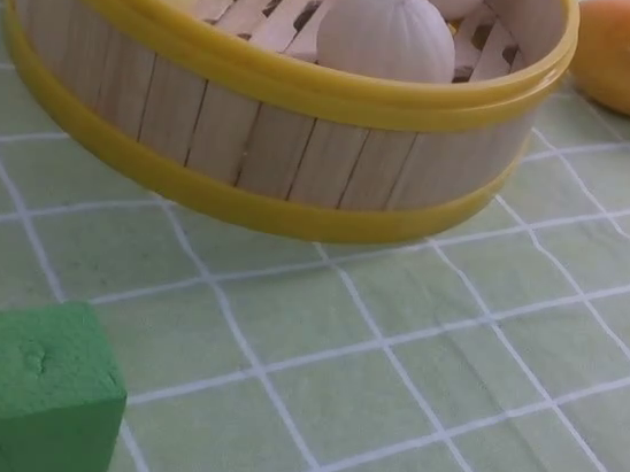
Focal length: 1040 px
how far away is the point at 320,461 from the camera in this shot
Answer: The distance from the camera to the point at 320,461 is 297 millimetres.
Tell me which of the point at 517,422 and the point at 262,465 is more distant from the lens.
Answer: Checking the point at 517,422 against the point at 262,465, the farther from the camera turns out to be the point at 517,422.
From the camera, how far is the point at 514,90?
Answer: Seen from the camera, the point at 514,90 lies at a depth of 367 millimetres.
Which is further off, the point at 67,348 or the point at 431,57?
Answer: Between the point at 67,348 and the point at 431,57, the object deeper in the scene is the point at 431,57.
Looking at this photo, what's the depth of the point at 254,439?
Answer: The depth of the point at 254,439 is 296 millimetres.
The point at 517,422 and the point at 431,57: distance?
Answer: In the real scene, the point at 517,422 and the point at 431,57 are separated by 134 millimetres, point to point.
